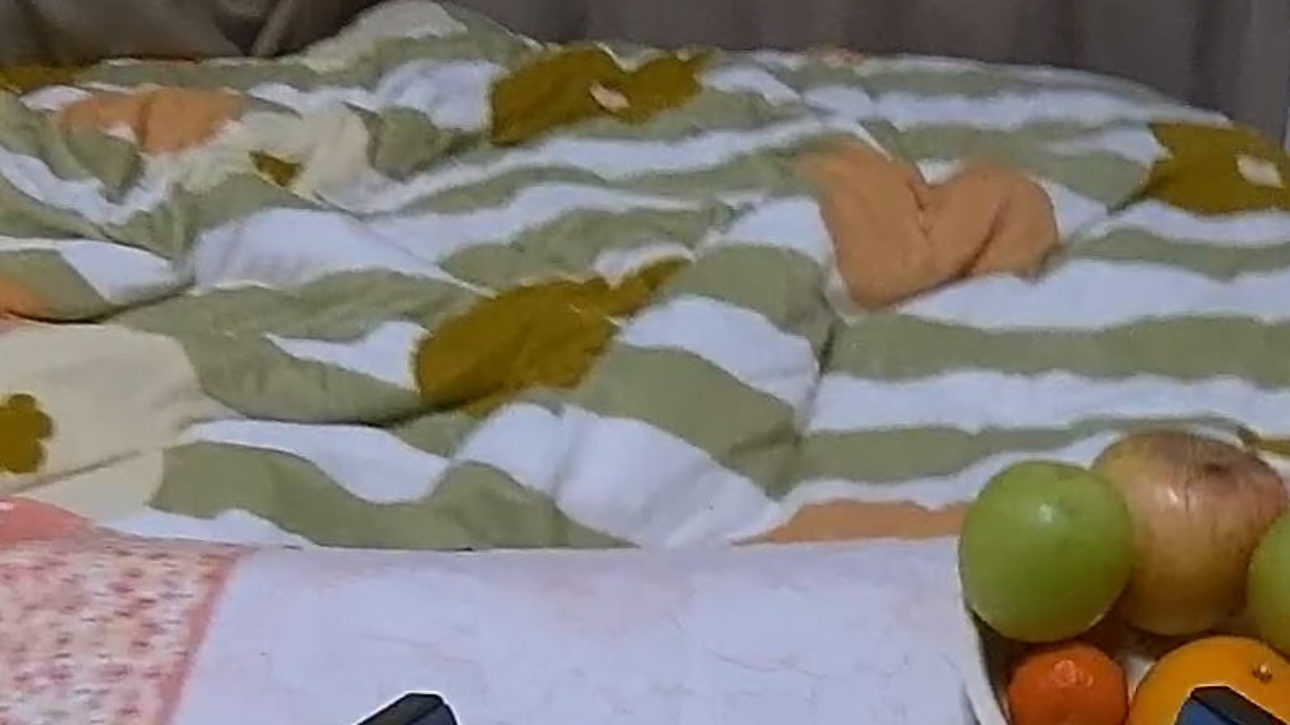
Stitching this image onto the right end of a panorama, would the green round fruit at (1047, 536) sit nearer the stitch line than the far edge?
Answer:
no
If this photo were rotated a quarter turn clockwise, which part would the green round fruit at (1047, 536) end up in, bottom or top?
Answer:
bottom
